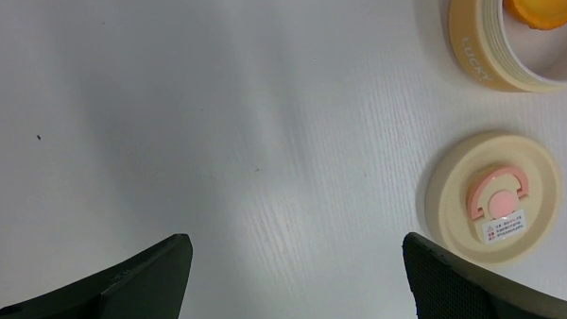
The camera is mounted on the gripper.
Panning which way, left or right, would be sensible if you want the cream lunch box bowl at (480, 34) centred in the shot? Right.
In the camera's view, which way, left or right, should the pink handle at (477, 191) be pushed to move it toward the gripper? Left.
